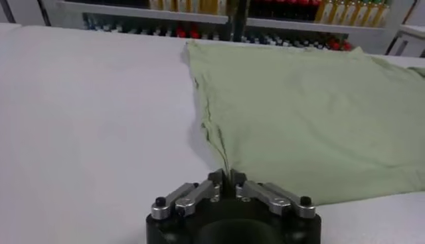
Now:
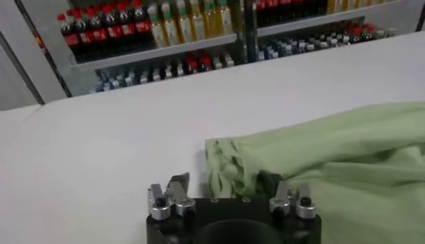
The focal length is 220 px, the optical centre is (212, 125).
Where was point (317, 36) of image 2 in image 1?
[302, 41]
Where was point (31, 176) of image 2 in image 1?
[7, 79]
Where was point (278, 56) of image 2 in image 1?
hidden
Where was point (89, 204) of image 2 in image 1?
[56, 107]
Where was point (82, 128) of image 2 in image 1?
[60, 55]
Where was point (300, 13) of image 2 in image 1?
[291, 14]
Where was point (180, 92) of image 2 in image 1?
[155, 48]
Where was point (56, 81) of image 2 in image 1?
[37, 14]
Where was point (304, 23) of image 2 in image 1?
[291, 25]
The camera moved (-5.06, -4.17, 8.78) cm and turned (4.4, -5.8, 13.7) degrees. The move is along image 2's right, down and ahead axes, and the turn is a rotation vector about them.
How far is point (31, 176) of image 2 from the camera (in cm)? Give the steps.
Match in image 1: (7, 79)
Lens distortion: small
With the camera's turn undone = (7, 79) rotated by (-4.4, 5.8, -13.7) degrees = (43, 142)
Disparity in y = 142 - 176 = -34 px
Pixels from centre = 142 - 125 = 17 px
Depth = (focal length * move down - pixels from centre * move ahead) / disparity = (220 * (-4.17) - 17 * 8.78) / (-34) = (-917.4 - 149.26) / (-34) = -1066.66 / (-34) = 31.4 cm
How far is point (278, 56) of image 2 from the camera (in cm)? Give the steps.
Match in image 1: hidden, so can't triangulate
Depth: about 134.2 cm
